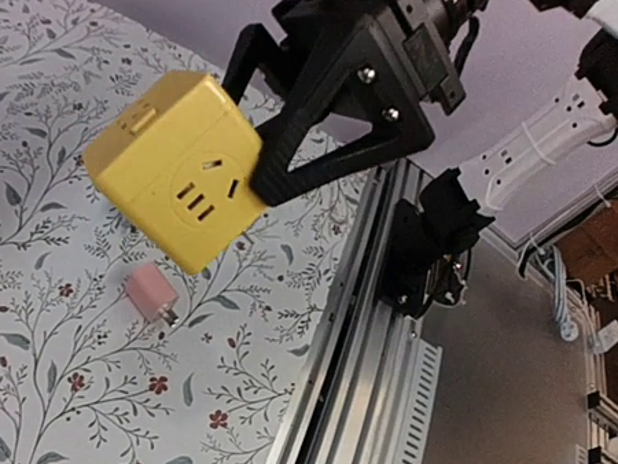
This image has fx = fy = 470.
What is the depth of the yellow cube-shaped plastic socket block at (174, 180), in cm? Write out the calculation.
True span ≈ 5.7 cm
Edge pixels: (133, 222), (241, 114)
Span in pixels = √((241 - 133)² + (222 - 114)²) = 153 px
Depth = focal length × true span / span in pixels = 470 × 5.7 / 153 = 17.5 cm
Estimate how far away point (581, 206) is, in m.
0.672
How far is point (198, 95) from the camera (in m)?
0.158
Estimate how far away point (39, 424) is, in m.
0.344
